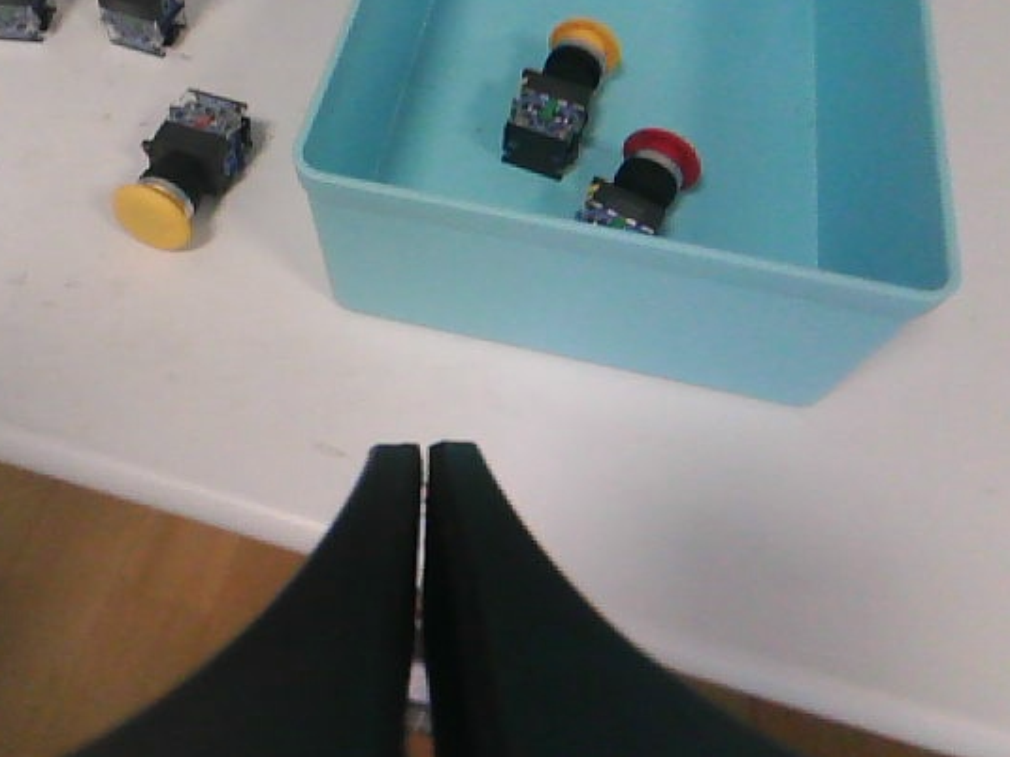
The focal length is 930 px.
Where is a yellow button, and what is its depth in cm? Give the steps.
Location: (151, 213)
Edges: (113, 196), (191, 232)
Span in the image = sqrt((191 - 113)^2 + (232 - 196)^2) = 86 px
Actual span: about 3.8 cm
Distance = focal length * actual span / span in the image = 930 * 3.8 / 86 = 41.1 cm
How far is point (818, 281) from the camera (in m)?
0.32
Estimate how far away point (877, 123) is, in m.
0.41
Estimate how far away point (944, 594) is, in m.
0.37
